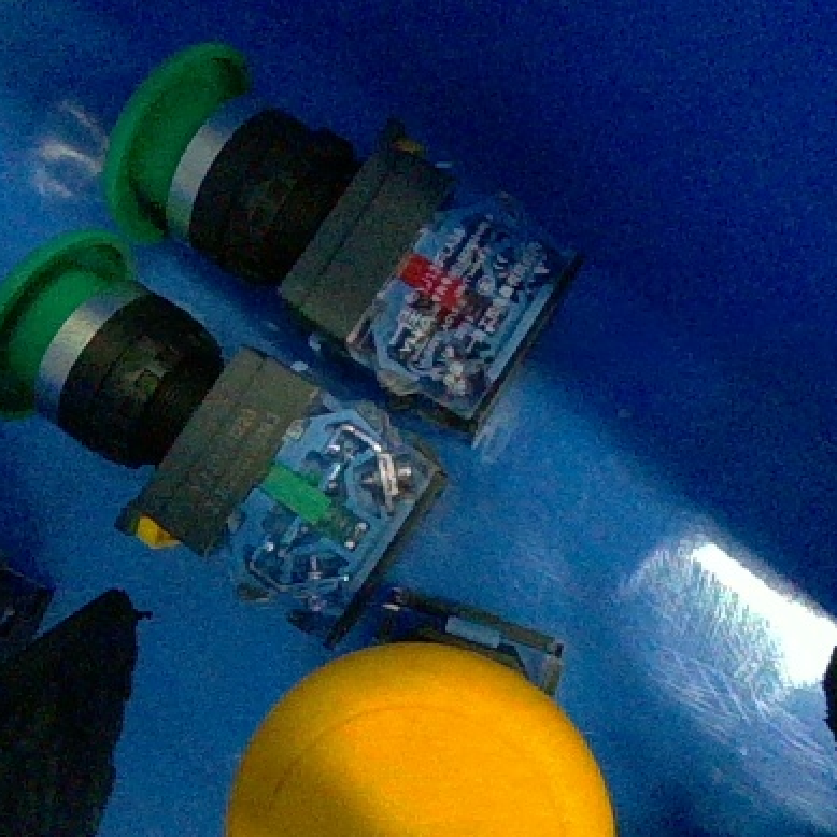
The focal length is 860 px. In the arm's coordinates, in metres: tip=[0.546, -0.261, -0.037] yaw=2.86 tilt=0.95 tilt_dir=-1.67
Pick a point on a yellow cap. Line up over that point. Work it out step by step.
Yellow cap: pixel (424, 799)
Where the gripper would land: (523, 685)
Error right in the picture: about -0.002 m
Error up in the picture: about -0.018 m
Picture right, in the arm's axes = (cos(yaw), sin(yaw)) = (cos(2.86), sin(2.86)) = (-0.961, 0.278)
Picture up, in the arm's axes = (-sin(yaw), cos(yaw)) = (-0.278, -0.961)
Move = error right * picture right + error up * picture up = -0.002 * (-0.961, 0.278) + (-0.018) * (-0.278, -0.961) = (0.007, 0.017) m
Goal = tip + move = (0.546, -0.261) + (0.007, 0.017) = (0.553, -0.244) m
Distance to move = sqrt(0.007^2 + 0.017^2) = 0.018 m
Lined up to begin with (within 0.02 m)? 0.018 < 0.02, so yes
